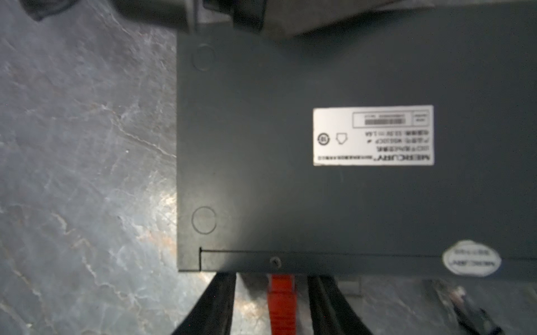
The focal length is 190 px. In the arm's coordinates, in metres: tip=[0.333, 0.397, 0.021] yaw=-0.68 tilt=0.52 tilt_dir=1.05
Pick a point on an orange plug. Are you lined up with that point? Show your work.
Orange plug: at (281, 293)
Where the gripper would land: (269, 268)
Error right in the image ≈ 0.007 m
Error up in the image ≈ -0.005 m
Image right, in the arm's axes = (cos(yaw), sin(yaw)) = (cos(-0.68), sin(-0.68)) = (0.778, -0.629)
Image up, in the arm's axes = (-sin(yaw), cos(yaw)) = (0.629, 0.778)
Move = error right × image right + error up × image up = 0.007 × (0.778, -0.629) + (-0.005) × (0.629, 0.778) = (0.002, -0.008) m
Target = tip + move = (0.333, 0.397) + (0.002, -0.008) = (0.335, 0.389) m
Distance to move = √(0.002² + (-0.008)²) = 0.008 m
Lined up (within 0.02 m)? 0.008 < 0.02, so yes
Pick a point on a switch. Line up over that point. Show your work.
Switch: at (290, 173)
Where the gripper would land: (269, 268)
Error right in the image ≈ 0.010 m
Error up in the image ≈ 0.045 m
Image right, in the arm's axes = (cos(yaw), sin(yaw)) = (cos(-0.68), sin(-0.68)) = (0.778, -0.629)
Image up, in the arm's axes = (-sin(yaw), cos(yaw)) = (0.629, 0.778)
Move = error right × image right + error up × image up = 0.010 × (0.778, -0.629) + 0.045 × (0.629, 0.778) = (0.036, 0.029) m
Target = tip + move = (0.333, 0.397) + (0.036, 0.029) = (0.369, 0.426) m
Distance to move = √(0.036² + 0.029²) = 0.046 m
Already lined up (within 0.02 m)? 0.046 ≥ 0.02, so no
